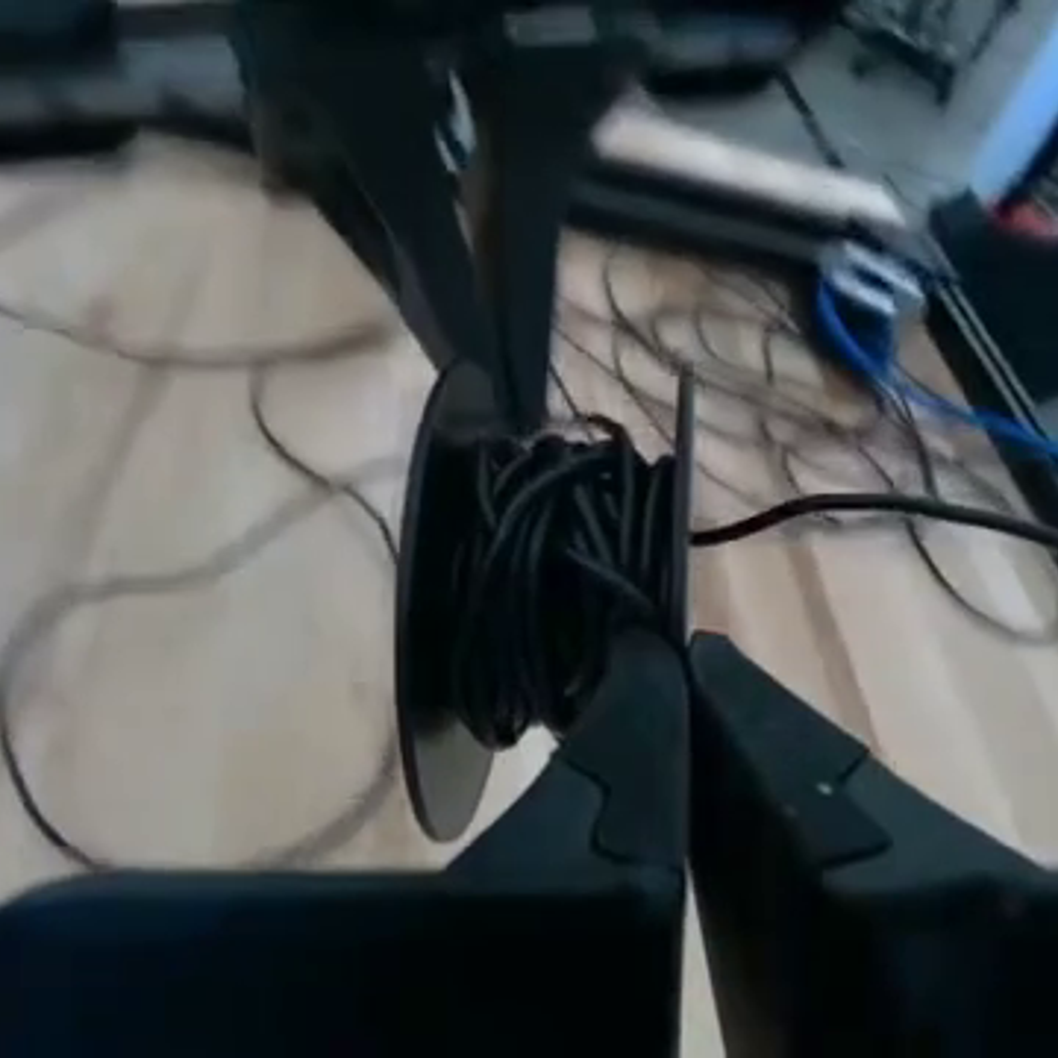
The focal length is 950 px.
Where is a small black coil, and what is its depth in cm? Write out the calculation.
Location: (565, 562)
Edge pixels: (450, 578), (671, 586)
Span in the image = √((671 − 450)² + (586 − 578)²) = 221 px
Actual span ≈ 3.1 cm
Distance from the camera = focal length × actual span / span in the image = 950 × 3.1 / 221 = 13.3 cm
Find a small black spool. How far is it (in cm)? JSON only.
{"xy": [448, 759], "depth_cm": 13.6}
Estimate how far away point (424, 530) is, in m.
0.128
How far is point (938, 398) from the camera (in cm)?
52.7
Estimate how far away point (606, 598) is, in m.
0.126
